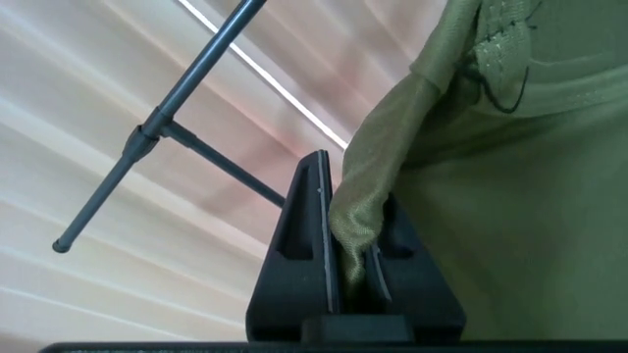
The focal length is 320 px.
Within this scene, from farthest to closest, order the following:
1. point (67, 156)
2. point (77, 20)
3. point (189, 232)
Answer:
point (189, 232)
point (67, 156)
point (77, 20)

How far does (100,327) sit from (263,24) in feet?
3.460

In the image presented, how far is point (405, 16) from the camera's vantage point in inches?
26.08

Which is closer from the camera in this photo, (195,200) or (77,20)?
(77,20)

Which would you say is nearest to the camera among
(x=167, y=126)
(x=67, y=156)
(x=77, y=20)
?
(x=167, y=126)

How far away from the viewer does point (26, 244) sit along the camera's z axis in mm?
801

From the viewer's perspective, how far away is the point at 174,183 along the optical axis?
2.624 ft

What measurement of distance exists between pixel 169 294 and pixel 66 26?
775 mm

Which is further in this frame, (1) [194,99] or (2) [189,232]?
(2) [189,232]

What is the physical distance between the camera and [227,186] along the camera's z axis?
0.840 meters

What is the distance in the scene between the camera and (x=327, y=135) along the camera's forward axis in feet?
2.566

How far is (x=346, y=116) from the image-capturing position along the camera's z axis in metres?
0.763

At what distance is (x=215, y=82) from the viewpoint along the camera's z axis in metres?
0.684

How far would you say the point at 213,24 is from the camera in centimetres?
60.8

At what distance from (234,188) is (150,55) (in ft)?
1.204

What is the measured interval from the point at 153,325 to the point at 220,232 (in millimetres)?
458

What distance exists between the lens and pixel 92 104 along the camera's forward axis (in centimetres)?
65.2

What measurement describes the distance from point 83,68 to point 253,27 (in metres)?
0.333

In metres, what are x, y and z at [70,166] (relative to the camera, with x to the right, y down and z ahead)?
(-0.539, -0.018, 0.714)

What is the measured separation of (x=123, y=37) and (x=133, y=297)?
2.511ft

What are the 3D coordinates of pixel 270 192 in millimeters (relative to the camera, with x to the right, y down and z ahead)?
(-66, 29, 523)

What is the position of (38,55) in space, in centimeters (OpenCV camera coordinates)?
(-49.8, -21.8, 58.6)

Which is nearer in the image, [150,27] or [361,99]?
[150,27]
